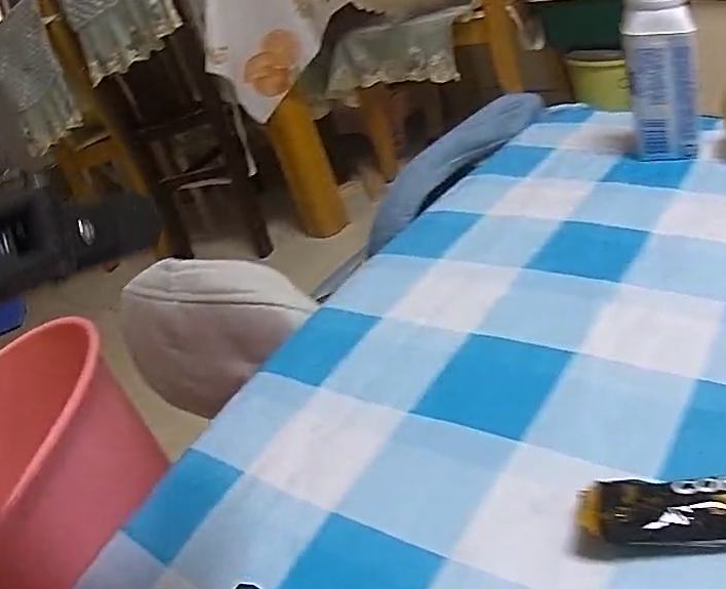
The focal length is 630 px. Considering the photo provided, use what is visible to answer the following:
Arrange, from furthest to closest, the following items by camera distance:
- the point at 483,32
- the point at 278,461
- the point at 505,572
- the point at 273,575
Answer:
the point at 483,32 > the point at 278,461 > the point at 273,575 > the point at 505,572

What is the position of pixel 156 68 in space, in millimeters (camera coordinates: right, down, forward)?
(-529, -562, 1433)

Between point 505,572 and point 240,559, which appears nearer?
point 505,572

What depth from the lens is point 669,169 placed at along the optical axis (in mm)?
396

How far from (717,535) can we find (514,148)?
389mm

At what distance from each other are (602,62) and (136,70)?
3.767ft

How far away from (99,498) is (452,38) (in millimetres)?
1337

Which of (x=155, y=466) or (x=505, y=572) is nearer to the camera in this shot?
(x=505, y=572)

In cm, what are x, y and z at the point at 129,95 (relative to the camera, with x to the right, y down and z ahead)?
(-63.8, -53.7, 154.8)

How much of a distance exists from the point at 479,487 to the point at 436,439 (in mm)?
33

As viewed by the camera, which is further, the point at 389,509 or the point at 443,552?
the point at 389,509

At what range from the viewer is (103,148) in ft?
5.631

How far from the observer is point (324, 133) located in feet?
5.815

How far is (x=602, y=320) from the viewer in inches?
11.16

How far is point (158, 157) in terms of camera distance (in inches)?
66.28

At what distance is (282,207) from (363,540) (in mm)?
1684

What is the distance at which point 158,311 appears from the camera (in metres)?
0.478

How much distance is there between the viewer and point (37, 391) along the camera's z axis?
0.401m

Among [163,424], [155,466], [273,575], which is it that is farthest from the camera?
[163,424]

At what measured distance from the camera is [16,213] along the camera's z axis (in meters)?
0.124

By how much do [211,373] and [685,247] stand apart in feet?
1.096

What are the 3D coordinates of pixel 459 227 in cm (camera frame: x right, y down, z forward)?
(6.1, -4.3, 40.5)

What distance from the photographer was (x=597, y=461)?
0.217m
